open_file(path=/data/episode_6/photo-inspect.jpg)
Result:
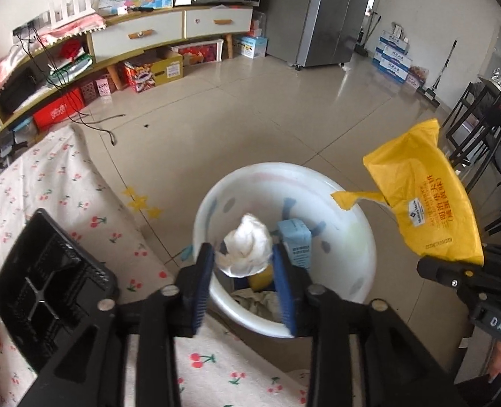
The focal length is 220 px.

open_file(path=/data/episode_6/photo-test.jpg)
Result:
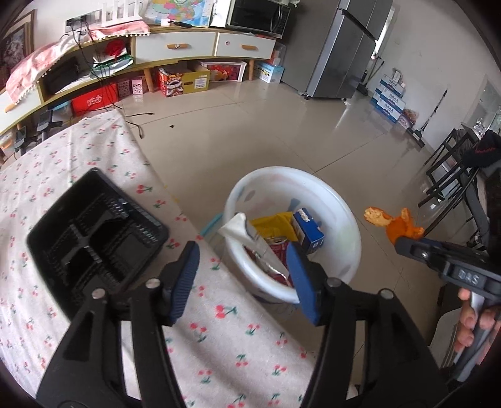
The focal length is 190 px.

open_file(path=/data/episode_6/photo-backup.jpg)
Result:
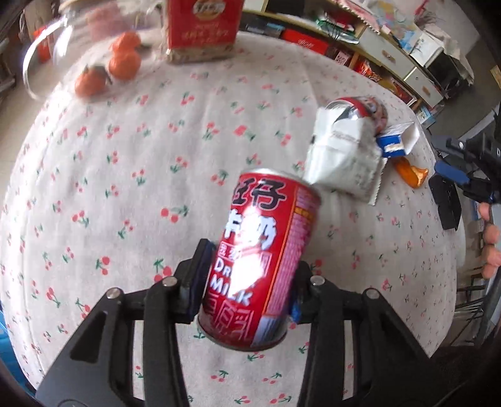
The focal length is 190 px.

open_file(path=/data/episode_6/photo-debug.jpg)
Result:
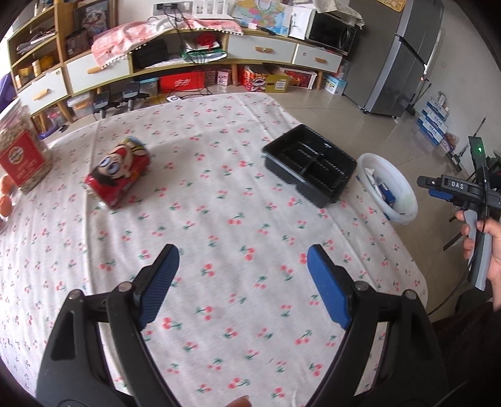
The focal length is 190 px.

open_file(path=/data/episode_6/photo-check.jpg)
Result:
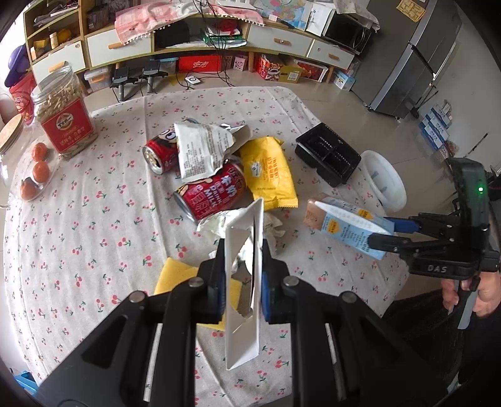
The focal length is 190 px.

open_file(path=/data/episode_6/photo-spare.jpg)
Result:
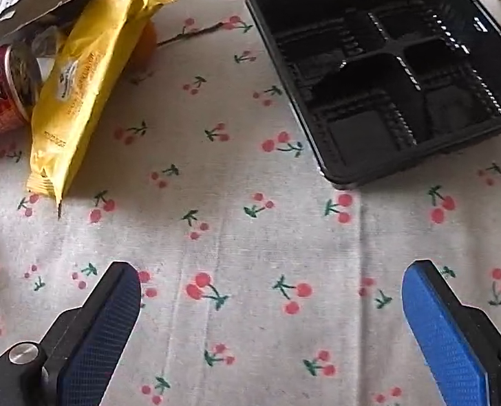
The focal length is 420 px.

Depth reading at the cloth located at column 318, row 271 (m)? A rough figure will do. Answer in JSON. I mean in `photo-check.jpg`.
{"value_m": 0.24}
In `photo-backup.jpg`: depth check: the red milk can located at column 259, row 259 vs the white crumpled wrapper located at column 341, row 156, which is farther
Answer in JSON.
{"value": "white crumpled wrapper"}
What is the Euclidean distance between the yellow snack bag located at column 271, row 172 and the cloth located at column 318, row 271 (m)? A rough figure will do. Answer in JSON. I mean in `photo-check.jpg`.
{"value_m": 0.16}
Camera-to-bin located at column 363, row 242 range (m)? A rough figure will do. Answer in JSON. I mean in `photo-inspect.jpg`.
{"value_m": 0.21}
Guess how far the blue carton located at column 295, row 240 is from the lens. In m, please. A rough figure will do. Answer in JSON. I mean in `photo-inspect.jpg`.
{"value_m": 0.27}
